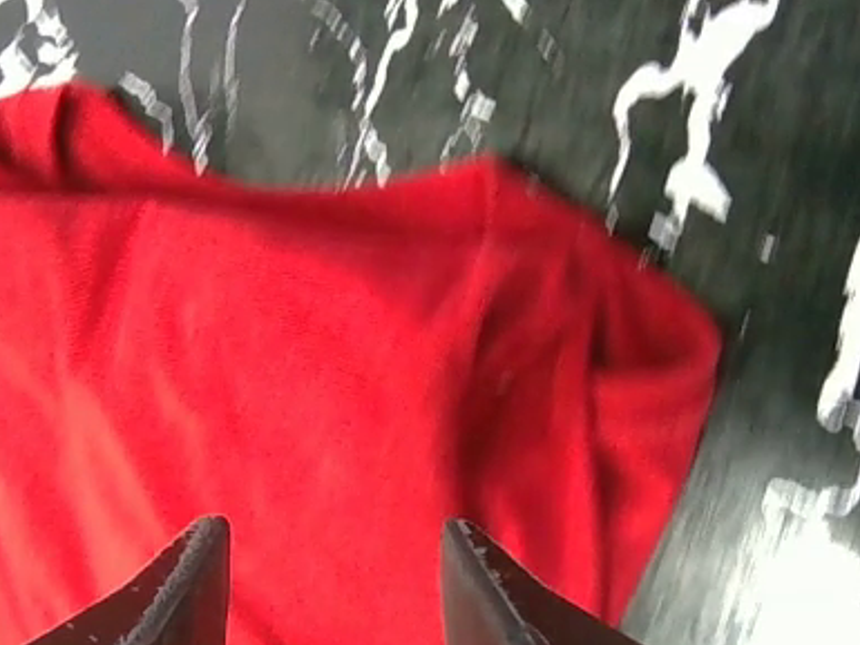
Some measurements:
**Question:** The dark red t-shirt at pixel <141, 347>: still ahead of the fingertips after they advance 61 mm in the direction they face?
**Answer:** yes

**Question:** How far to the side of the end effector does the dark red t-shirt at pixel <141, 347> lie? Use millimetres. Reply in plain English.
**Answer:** In the left-right direction, the dark red t-shirt at pixel <141, 347> is displaced from the claw by 49 mm to the left.

